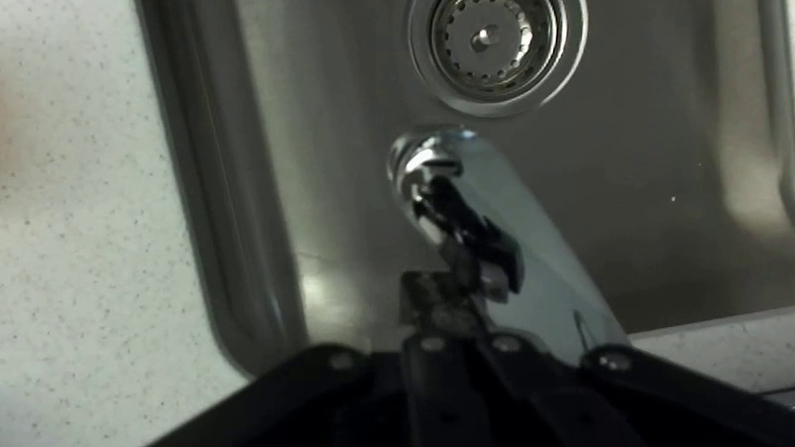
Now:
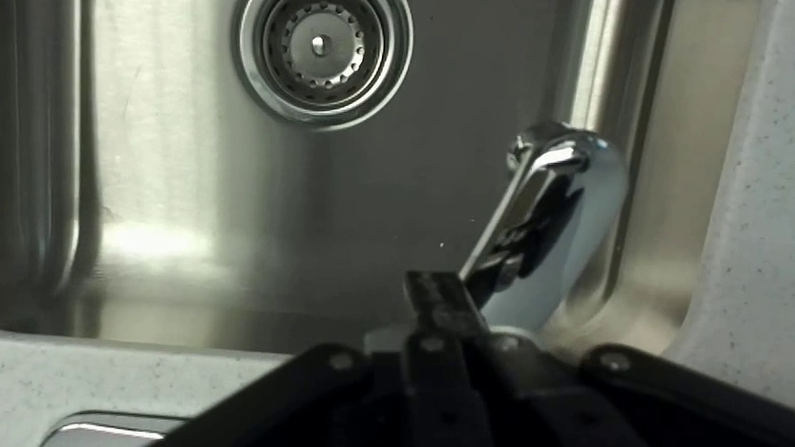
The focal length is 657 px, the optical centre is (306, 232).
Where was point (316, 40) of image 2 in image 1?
[482, 32]
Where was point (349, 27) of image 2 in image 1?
[509, 11]
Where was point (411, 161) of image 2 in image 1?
[615, 122]
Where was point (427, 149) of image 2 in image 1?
[627, 105]
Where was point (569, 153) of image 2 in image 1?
moved
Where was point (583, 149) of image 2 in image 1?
moved
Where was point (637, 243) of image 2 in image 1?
out of view
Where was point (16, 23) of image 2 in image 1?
[205, 99]
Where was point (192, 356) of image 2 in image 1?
hidden
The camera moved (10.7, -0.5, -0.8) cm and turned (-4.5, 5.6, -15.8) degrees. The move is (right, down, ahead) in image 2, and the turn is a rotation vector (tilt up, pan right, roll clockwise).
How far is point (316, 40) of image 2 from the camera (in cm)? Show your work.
Match in image 1: (482, 32)
Lens distortion: small
With the camera's turn undone = (482, 32) rotated by (4.5, -5.6, 15.8) degrees = (473, 28)
Shift in x = 473 - 316 = 157 px
Pixels from centre = 473 - 306 = 167 px
Depth = (focal length * move right - pixels from centre * move ahead) / shift = (657 * 10.7 - 167 * (-0.8)) / 157 = (7029.9 - (-133.6)) / 157 = 7163.5 / 157 = 45.6 cm
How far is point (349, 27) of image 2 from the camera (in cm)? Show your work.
Match in image 1: (509, 11)
Lens distortion: small
With the camera's turn undone = (509, 11) rotated by (4.5, -5.6, 15.8) degrees = (504, 16)
Shift in x = 504 - 349 = 155 px
Pixels from centre = 504 - 306 = 198 px
Depth = (focal length * move right - pixels from centre * move ahead) / shift = (657 * 10.7 - 198 * (-0.8)) / 155 = (7029.9 - (-158.4)) / 155 = 7188.3 / 155 = 46.4 cm
